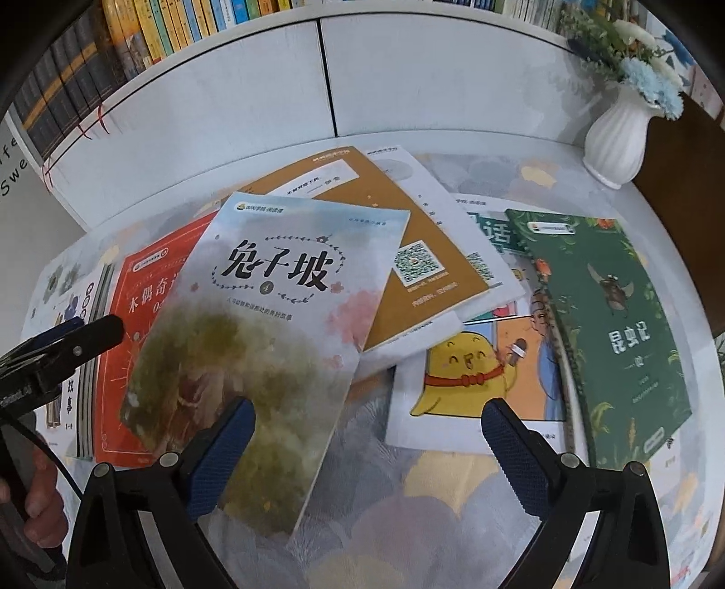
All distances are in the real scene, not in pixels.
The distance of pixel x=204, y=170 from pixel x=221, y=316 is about 28.1 centimeters.
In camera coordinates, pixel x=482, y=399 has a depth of 14.6 centimeters.
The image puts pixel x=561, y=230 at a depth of 18.2 centimeters.
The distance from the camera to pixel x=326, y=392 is 14.2 centimeters.
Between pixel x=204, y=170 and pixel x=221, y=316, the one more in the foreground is pixel x=221, y=316.
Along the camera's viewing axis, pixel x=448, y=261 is 17.2 centimeters out.
